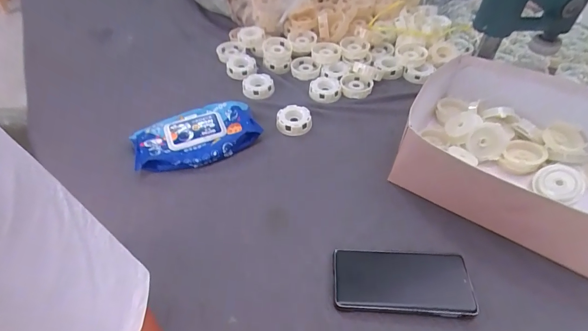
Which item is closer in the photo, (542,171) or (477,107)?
(542,171)

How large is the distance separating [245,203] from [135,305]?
0.218 meters

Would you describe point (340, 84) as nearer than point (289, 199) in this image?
No

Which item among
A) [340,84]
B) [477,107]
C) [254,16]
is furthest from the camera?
[254,16]

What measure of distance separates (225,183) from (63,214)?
0.284 metres

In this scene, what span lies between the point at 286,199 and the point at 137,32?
0.600m

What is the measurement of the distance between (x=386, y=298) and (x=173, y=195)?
0.322 metres

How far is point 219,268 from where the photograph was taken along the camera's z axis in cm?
40.7

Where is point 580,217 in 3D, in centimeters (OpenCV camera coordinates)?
(29.9, 5.5, 33.7)

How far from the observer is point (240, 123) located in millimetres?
545

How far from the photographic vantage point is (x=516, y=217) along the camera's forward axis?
0.383 metres

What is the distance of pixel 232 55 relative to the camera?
2.215ft

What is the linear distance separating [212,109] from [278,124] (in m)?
0.119

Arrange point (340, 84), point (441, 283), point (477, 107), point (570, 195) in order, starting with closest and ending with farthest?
1. point (441, 283)
2. point (570, 195)
3. point (477, 107)
4. point (340, 84)

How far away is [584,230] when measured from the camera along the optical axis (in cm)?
34.4

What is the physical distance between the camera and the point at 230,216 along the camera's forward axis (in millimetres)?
454

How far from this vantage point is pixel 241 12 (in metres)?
0.785

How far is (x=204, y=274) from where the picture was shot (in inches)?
15.80

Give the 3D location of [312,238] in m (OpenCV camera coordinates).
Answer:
(0.024, 0.097, 0.427)

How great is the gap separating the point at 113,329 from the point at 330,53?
0.622m

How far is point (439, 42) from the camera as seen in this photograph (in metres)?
0.722

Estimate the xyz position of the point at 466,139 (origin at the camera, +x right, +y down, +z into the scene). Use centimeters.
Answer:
(27.2, -4.1, 50.9)

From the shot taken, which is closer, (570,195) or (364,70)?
(570,195)
